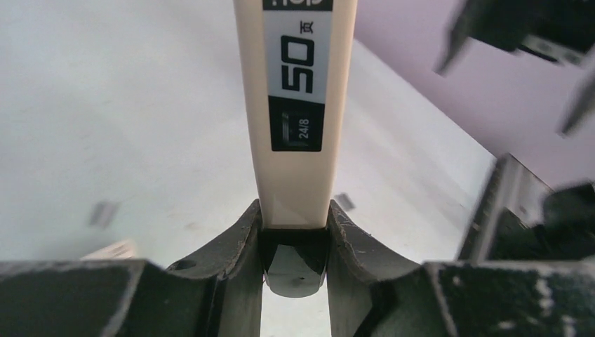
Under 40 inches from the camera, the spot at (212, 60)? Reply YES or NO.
YES
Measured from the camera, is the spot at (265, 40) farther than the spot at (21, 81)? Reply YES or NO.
NO
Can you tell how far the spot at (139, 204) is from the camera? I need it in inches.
11.9
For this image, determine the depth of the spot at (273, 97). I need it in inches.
3.0
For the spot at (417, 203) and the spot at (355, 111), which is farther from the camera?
spot at (355, 111)
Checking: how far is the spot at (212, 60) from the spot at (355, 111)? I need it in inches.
10.3
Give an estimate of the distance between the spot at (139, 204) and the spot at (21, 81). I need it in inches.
7.9
